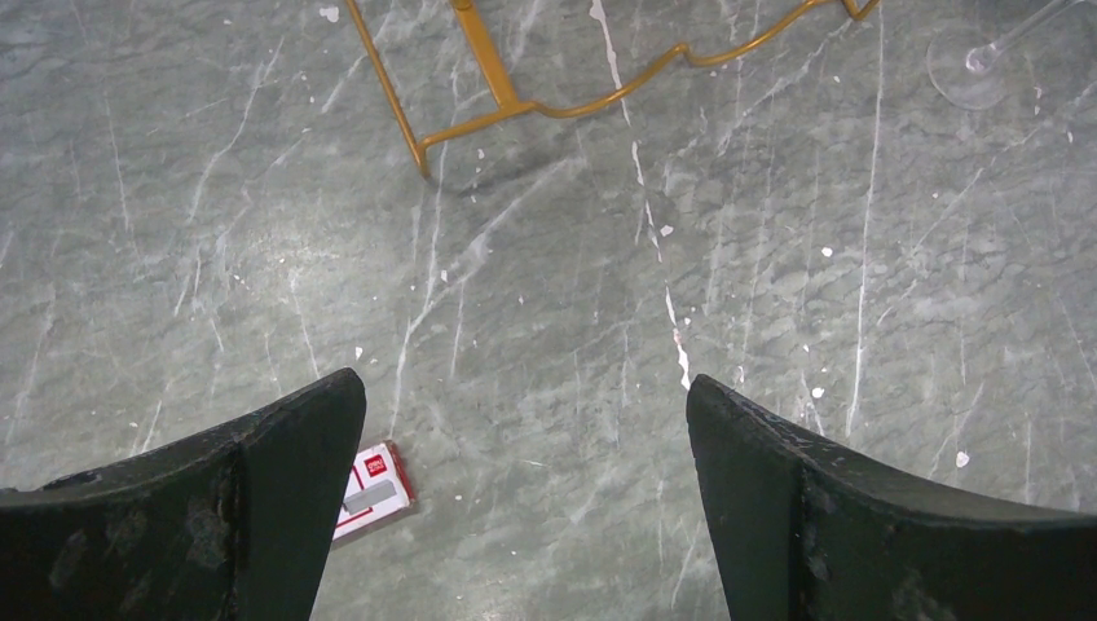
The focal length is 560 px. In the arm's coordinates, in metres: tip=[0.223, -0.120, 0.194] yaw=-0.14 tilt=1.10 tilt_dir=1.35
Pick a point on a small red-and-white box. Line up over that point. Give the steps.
Small red-and-white box: at (378, 497)
Where the gripper would land: (490, 406)
Gap right in the image ≈ -0.059 m
Gap up in the image ≈ -0.050 m
Image right, in the arm's axes = (cos(yaw), sin(yaw)) = (cos(-0.14), sin(-0.14)) = (0.990, -0.140)
Image up, in the arm's axes = (-sin(yaw), cos(yaw)) = (0.140, 0.990)
Move = gap right × image right + gap up × image up = -0.059 × (0.990, -0.140) + (-0.050) × (0.140, 0.990) = (-0.065, -0.041) m
Target = tip + move = (0.223, -0.120) + (-0.065, -0.041) = (0.158, -0.161) m
Distance to move = √((-0.065)² + (-0.041)²) = 0.077 m
Lined up already (within 0.02 m)? 0.077 ≥ 0.02, so no
